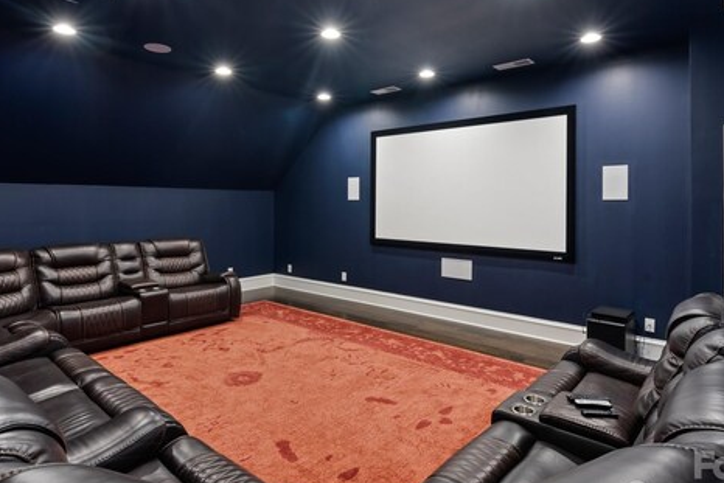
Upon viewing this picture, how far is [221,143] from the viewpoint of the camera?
5.60 metres

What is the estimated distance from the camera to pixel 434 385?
3.28 m

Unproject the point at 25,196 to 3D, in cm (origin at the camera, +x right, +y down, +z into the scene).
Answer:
(-383, -53, 469)

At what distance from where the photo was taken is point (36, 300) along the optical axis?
406cm

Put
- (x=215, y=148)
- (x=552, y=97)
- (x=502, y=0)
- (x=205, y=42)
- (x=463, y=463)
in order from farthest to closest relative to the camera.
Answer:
(x=215, y=148) > (x=552, y=97) > (x=205, y=42) > (x=502, y=0) > (x=463, y=463)

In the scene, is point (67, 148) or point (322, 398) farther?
point (67, 148)

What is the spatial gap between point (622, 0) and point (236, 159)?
4875 millimetres

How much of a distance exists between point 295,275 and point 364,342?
2844 mm

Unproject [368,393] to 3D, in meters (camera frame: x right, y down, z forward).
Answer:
(0.05, 1.10, 3.17)

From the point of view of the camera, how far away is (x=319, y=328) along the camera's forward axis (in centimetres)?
469

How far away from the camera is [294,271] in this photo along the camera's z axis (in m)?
6.86

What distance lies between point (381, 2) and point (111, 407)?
292 cm

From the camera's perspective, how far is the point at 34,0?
271 cm

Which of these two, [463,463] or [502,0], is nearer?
[463,463]

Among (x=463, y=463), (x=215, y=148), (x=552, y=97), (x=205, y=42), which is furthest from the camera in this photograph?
(x=215, y=148)

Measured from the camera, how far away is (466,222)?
4.90 meters

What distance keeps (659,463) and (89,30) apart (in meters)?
4.24

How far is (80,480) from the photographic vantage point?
686 mm

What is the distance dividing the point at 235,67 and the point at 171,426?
3570mm

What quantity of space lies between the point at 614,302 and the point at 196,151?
513cm

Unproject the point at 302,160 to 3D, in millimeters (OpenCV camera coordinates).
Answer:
(-968, -1313, 6617)

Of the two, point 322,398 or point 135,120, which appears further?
point 135,120

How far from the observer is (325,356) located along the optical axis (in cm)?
388
